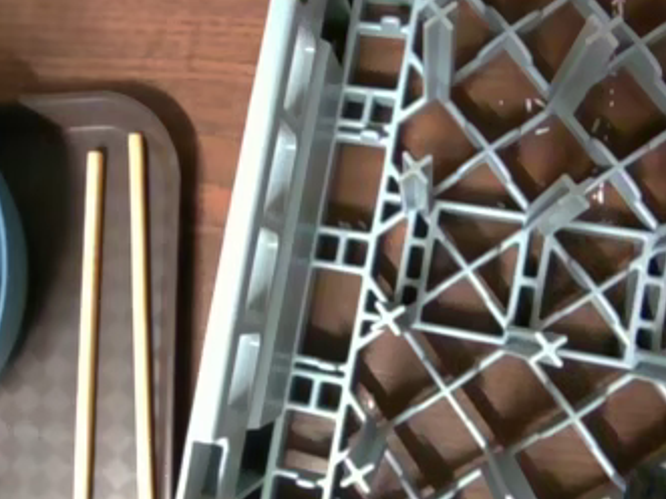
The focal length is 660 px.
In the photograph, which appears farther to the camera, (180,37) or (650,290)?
(180,37)

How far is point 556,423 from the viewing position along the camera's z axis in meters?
0.279

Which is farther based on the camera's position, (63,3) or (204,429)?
(63,3)

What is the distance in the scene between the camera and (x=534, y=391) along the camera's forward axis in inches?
11.66

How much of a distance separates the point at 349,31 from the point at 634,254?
162 millimetres

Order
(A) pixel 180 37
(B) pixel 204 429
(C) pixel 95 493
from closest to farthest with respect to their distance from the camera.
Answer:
(B) pixel 204 429 < (C) pixel 95 493 < (A) pixel 180 37

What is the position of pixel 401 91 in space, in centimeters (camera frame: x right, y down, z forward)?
(3.1, -7.2, 30.5)

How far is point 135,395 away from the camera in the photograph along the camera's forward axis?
0.317 metres

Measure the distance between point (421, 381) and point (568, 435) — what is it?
0.221 ft

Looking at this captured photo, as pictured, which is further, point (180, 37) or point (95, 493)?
point (180, 37)

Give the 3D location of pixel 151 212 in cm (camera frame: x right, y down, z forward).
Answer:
(-9.3, -1.9, 32.9)

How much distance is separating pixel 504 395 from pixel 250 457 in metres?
0.118

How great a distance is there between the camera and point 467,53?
31.4cm

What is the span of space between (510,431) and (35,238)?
0.258 m

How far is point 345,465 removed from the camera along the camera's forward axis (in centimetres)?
30.0

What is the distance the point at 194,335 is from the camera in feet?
1.059

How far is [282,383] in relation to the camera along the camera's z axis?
0.290 meters

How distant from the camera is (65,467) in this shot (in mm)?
324

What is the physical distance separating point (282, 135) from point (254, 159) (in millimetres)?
21

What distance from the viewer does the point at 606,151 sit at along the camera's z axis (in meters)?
0.281

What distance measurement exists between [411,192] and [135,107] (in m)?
0.158

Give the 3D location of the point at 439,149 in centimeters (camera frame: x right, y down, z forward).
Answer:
(4.9, -4.6, 31.2)

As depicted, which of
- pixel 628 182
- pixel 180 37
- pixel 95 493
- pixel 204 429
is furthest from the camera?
pixel 180 37
